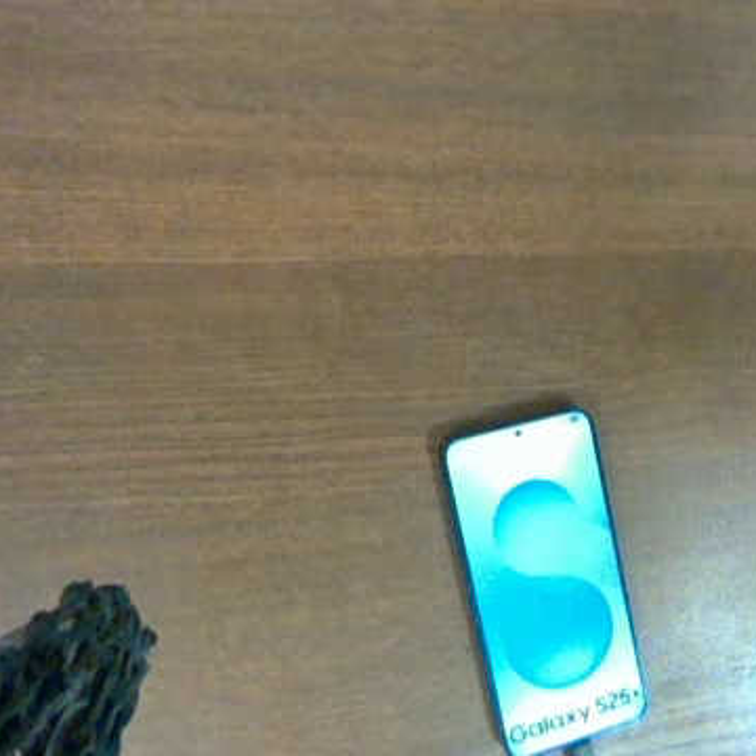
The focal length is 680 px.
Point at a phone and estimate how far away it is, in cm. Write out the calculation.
Location: (523, 469)
Edges: (472, 597), (620, 567)
Size in the image = √((620 − 472)² + (597 − 567)²) = 151 px
Real size ≈ 7.4 cm
Depth = focal length × real size ÷ size in the image = 680 × 7.4 ÷ 151 = 33.3 cm
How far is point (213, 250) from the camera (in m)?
0.291
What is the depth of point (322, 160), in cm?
30.2
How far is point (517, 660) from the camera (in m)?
0.317
